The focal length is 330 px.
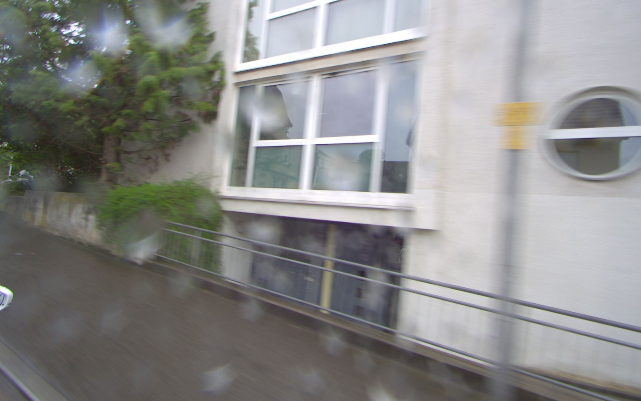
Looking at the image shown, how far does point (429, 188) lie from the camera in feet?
17.1

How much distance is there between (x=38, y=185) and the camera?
10755 millimetres

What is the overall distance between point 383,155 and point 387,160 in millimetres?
130

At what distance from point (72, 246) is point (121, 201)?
7.05ft

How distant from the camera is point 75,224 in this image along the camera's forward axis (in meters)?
7.58

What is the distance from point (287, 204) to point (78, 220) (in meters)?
4.97

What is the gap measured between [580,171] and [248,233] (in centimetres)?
677

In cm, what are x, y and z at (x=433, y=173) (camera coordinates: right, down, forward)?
(176, -54, 519)

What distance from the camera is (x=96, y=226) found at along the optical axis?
702 cm

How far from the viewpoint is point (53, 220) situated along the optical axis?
820cm

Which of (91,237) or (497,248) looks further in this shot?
(91,237)

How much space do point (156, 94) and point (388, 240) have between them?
5071 mm

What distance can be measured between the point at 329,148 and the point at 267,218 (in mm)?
2755

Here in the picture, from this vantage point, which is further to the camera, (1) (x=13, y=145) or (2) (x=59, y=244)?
(1) (x=13, y=145)

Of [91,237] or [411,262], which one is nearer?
[411,262]

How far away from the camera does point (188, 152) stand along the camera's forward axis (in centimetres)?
825

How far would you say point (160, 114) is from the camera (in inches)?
290

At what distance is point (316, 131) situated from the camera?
6.48 meters

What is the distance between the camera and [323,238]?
8935mm

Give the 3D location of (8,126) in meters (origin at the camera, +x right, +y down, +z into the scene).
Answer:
(-7.90, -2.01, 8.30)

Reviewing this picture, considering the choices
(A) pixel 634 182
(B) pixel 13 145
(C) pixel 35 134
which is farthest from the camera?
(B) pixel 13 145

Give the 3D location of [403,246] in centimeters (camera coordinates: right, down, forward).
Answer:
(238, 104, 959)

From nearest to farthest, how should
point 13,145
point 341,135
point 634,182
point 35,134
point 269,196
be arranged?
point 634,182, point 341,135, point 269,196, point 35,134, point 13,145
